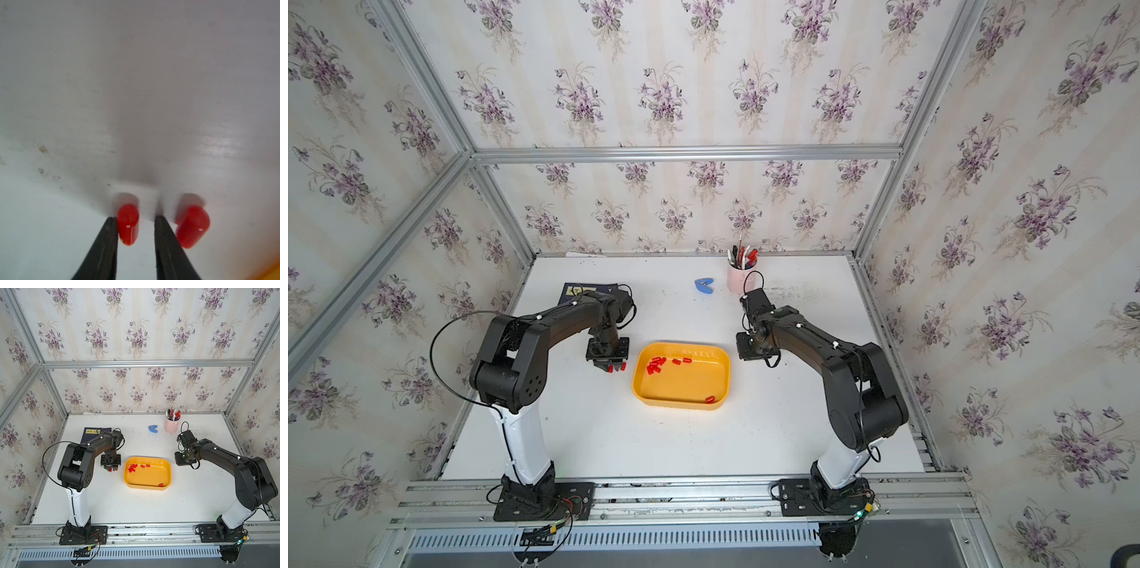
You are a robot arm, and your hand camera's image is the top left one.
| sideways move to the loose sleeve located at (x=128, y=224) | 0.5 cm to the left. |
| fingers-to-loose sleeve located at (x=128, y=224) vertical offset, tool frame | 0.8 cm up. |
